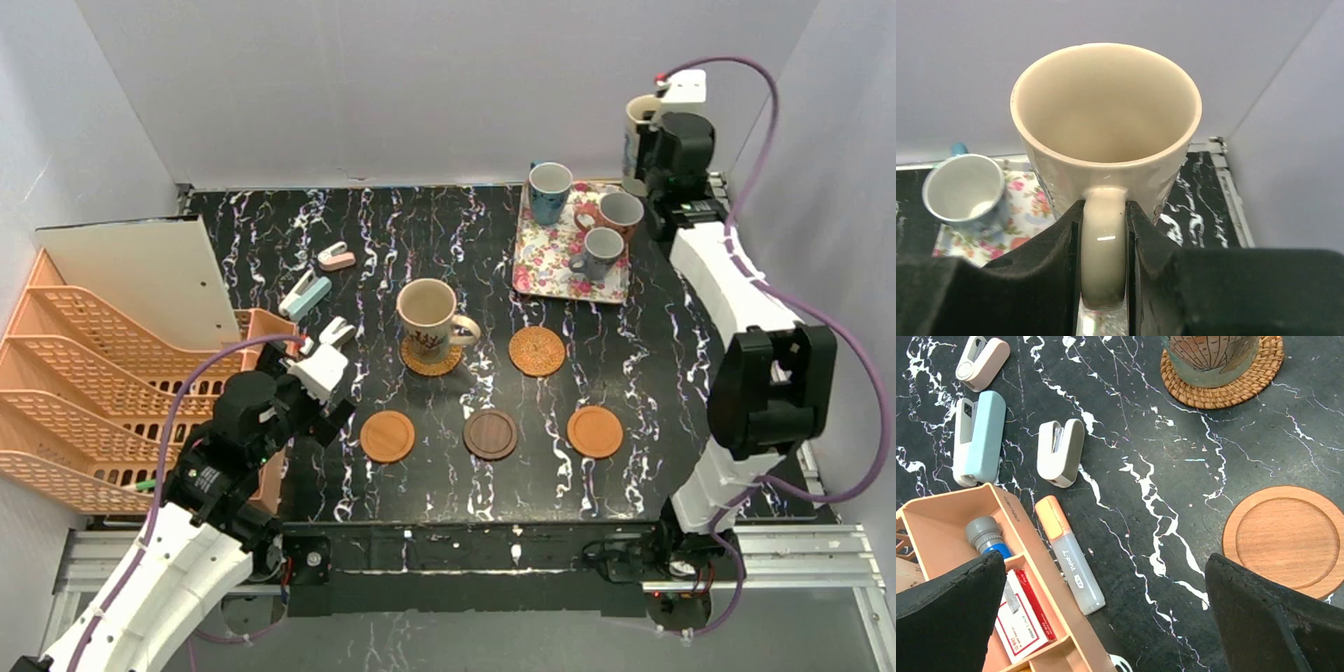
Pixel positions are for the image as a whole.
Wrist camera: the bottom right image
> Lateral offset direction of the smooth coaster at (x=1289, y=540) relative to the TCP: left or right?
Right.
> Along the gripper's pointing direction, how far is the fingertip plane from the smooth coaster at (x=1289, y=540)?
~0.064 metres.
